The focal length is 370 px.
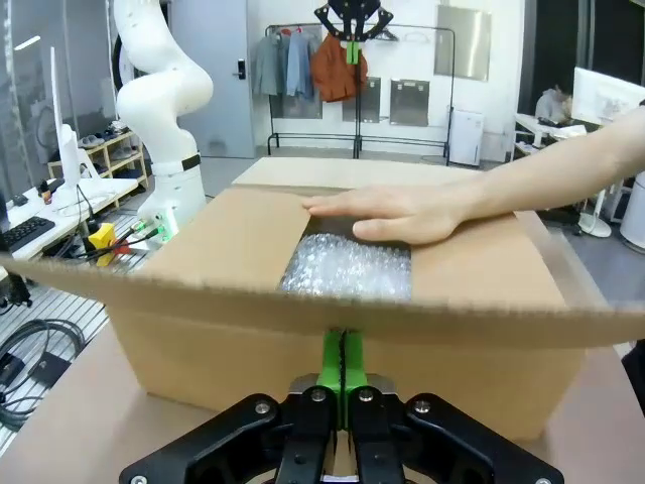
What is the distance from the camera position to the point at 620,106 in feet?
6.352

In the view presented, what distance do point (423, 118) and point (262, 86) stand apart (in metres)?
1.843

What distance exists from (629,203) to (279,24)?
12.773 feet

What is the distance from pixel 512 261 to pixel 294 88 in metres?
3.916

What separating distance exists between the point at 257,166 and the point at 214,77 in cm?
371.1

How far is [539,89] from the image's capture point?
3047 mm

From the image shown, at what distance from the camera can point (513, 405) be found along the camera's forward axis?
218 millimetres

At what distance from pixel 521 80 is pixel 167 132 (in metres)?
3.808

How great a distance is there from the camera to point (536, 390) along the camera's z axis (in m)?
0.207

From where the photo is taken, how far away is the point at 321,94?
3.773 m

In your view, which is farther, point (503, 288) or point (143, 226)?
point (143, 226)

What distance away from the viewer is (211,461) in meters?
0.080

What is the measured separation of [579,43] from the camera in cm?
259.2

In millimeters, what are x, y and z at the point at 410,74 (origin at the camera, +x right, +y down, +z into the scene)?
(953, -1917, 3592)

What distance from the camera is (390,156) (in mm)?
4003

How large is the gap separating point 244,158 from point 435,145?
2176 mm

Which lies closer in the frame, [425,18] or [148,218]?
[148,218]

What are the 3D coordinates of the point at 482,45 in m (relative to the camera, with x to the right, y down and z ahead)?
(1.713, -2.199, 3.244)

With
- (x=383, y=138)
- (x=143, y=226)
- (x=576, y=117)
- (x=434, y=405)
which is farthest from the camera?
(x=383, y=138)

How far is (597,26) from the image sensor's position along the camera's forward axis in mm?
2390

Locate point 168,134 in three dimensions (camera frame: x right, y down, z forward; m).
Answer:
(-0.321, -0.240, 0.688)

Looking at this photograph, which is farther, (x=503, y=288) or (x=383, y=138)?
(x=383, y=138)

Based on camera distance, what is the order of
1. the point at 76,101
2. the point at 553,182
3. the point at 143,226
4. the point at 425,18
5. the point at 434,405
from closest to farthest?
the point at 434,405 → the point at 553,182 → the point at 143,226 → the point at 76,101 → the point at 425,18
